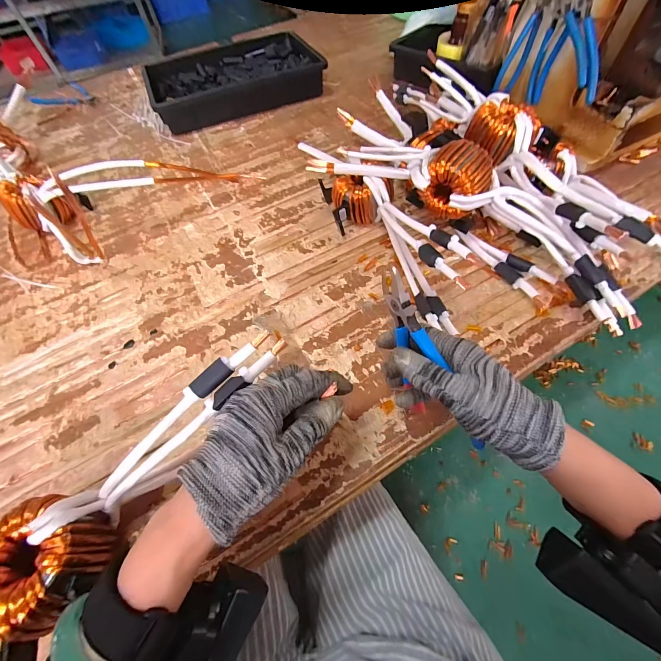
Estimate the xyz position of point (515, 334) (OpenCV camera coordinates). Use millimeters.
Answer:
(210, 5, 356)

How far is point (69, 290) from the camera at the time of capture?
0.442 m

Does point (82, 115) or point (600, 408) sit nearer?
point (82, 115)

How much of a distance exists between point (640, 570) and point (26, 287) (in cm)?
69.8

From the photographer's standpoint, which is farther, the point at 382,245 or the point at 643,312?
the point at 643,312

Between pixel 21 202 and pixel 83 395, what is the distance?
33.8 cm

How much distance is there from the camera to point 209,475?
0.188 metres

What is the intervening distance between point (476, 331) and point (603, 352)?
1056 millimetres

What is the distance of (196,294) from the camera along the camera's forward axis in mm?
423

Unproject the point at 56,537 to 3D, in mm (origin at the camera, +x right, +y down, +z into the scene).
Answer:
(-199, 150, 228)

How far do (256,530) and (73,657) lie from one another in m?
0.132

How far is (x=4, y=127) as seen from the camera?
22.91 inches

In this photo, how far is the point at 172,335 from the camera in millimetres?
390

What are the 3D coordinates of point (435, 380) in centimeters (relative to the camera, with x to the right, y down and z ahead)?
(7.2, 3.4, 21.6)

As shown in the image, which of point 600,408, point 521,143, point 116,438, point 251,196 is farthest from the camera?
point 600,408

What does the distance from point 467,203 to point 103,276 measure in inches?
19.80

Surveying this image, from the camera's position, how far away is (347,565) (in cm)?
38.5

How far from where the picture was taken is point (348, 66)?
0.783 meters

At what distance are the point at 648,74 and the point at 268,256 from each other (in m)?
0.592

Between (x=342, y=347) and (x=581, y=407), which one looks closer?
(x=342, y=347)

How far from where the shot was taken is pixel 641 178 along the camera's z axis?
49.2 cm

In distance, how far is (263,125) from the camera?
65.4 cm

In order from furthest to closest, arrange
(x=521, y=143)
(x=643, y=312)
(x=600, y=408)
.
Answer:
(x=643, y=312) → (x=600, y=408) → (x=521, y=143)
